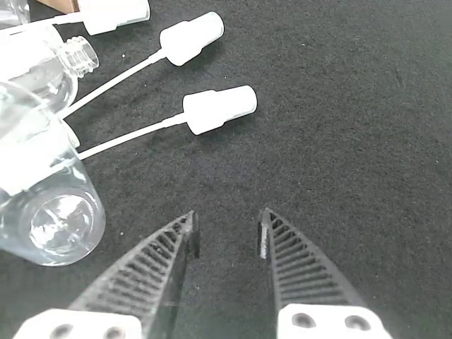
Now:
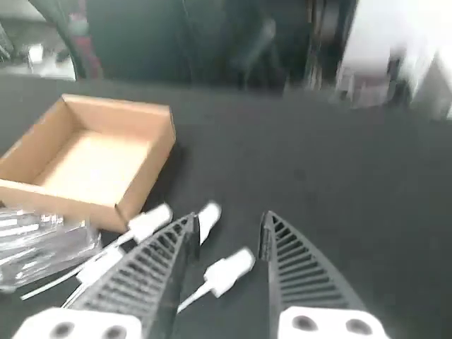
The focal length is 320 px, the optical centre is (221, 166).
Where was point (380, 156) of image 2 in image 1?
[448, 39]
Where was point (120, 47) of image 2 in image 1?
out of view
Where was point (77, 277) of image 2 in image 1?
out of view
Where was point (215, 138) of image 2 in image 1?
out of view
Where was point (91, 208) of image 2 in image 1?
out of view
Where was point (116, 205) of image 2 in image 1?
out of view
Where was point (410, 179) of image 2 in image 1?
out of view
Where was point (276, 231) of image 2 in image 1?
on the gripper
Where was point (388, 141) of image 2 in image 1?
out of view
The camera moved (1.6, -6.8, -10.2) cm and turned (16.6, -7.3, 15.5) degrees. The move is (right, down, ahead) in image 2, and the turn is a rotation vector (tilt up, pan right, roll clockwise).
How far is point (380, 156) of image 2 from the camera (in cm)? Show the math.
Same point in image 1: (448, 39)
Lens distortion: small
With the camera's turn undone = (448, 39) rotated by (-16.6, 7.3, -15.5) degrees = (457, 71)
Parallax in y = 71 − 156 = -85 px
Pixels from centre = 71 − 166 = -95 px
Depth = (focal length × move down − pixels from centre × move ahead) / parallax = (320 × (-6.8) − (-95) × (-10.2)) / (-85) = (-2176 − 969) / (-85) = -3145 / (-85) = 37.0 cm
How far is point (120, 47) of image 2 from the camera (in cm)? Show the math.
Same point in image 1: out of view, so can't triangulate
Estimated depth ≈ 69.9 cm
